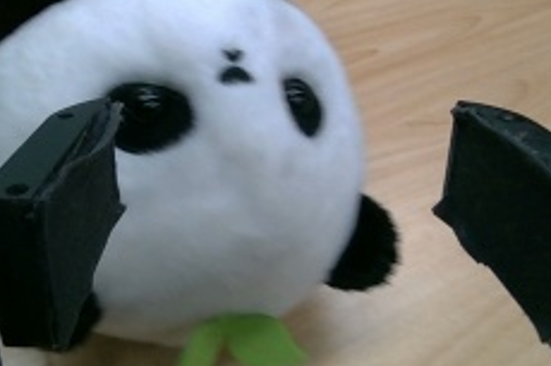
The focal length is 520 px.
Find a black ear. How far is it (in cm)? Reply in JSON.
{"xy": [370, 257], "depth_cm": 18.4}
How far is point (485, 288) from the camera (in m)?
0.227
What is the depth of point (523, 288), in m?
0.081
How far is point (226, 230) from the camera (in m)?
0.145
